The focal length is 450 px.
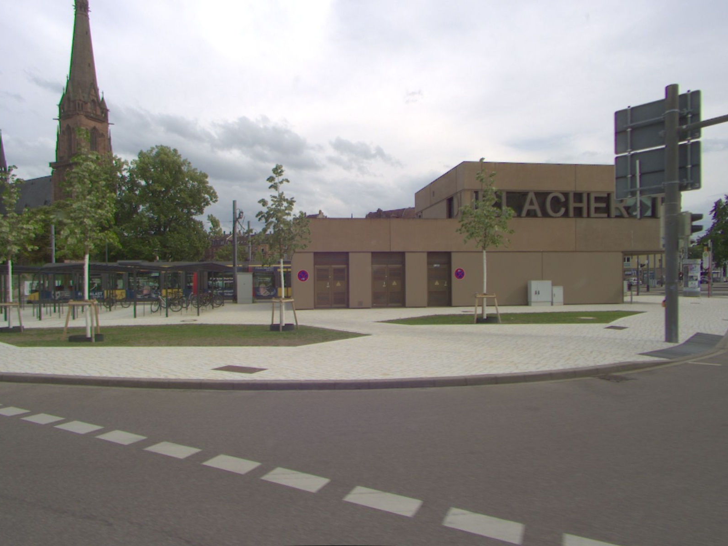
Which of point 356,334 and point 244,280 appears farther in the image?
point 244,280

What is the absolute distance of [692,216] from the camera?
11.4m

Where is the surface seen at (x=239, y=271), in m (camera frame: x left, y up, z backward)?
(9.84, 0.13, -34.64)

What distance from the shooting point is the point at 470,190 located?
961 inches

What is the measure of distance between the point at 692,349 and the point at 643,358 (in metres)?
2.49

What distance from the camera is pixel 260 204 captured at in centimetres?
1573

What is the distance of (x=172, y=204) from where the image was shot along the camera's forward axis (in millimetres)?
61370

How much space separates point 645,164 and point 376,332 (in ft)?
28.4

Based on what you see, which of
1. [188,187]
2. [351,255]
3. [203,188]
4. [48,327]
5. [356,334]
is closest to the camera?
[356,334]

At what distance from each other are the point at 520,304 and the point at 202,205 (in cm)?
5204

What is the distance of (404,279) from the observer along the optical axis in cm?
2405

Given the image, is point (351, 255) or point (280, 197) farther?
point (351, 255)

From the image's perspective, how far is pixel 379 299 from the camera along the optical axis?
78.1ft

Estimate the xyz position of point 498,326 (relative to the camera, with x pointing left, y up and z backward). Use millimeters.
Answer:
(-4587, -1750, -15596)

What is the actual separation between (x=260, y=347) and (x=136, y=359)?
9.68 ft

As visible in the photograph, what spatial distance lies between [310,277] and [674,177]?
15.5 meters

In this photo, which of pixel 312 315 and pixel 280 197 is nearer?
pixel 280 197

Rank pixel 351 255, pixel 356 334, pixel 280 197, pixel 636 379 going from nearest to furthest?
pixel 636 379 < pixel 356 334 < pixel 280 197 < pixel 351 255

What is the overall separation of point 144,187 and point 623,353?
70682mm

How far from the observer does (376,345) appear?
433 inches

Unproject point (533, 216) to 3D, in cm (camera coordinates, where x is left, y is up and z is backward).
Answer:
(-935, 300, -2542)

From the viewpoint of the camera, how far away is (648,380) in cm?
743

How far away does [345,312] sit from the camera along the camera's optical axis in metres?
21.3
